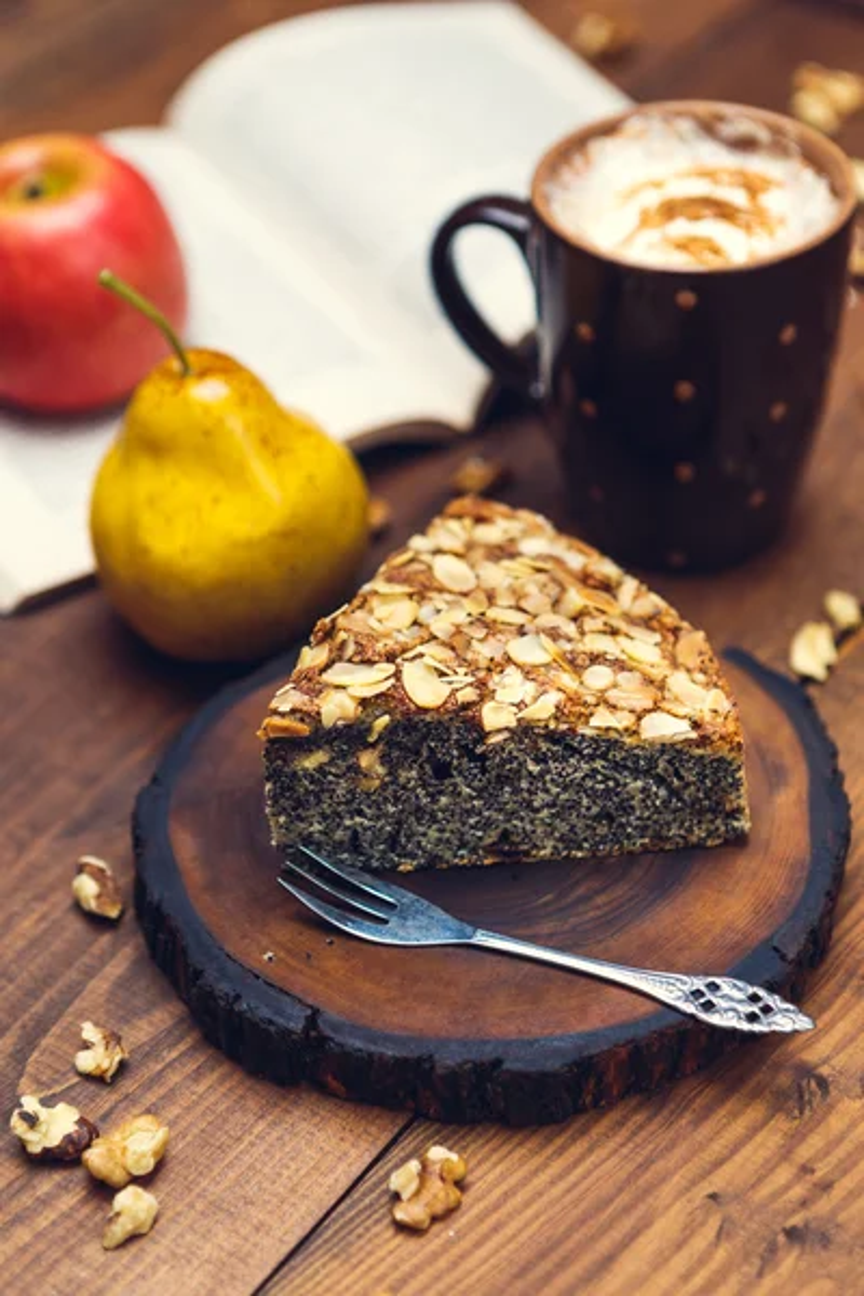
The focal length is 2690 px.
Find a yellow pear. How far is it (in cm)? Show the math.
Pixel: (221, 510)
Edge pixels: (113, 277), (264, 653)
Size in the image = √((264 − 113)² + (653 − 277)²) = 405 px
Physical size ≈ 11.0 cm
Distance = focal length × physical size / size in the image = 2690 × 11.0 / 405 = 73.1 cm
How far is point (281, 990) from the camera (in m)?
0.652
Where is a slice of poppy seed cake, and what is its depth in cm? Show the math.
Pixel: (504, 709)
Edge pixels: (266, 718), (733, 705)
Size in the image = √((733 − 266)² + (718 − 705)²) = 467 px
Physical size ≈ 11.7 cm
Distance = focal length × physical size / size in the image = 2690 × 11.7 / 467 = 67.4 cm
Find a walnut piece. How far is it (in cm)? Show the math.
Pixel: (426, 1189)
Edge pixels: (398, 1223), (454, 1152)
Size in the image = √((454 − 398)² + (1223 − 1152)²) = 90 px
Physical size ≈ 2.1 cm
Distance = focal length × physical size / size in the image = 2690 × 2.1 / 90 = 62.8 cm
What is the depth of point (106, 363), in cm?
83.6
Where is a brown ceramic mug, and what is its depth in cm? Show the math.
Pixel: (670, 366)
Edge pixels: (571, 137), (752, 551)
Size in the image = √((752 − 571)² + (551 − 137)²) = 452 px
Physical size ≈ 12.6 cm
Distance = focal length × physical size / size in the image = 2690 × 12.6 / 452 = 75.0 cm
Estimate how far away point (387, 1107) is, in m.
0.647
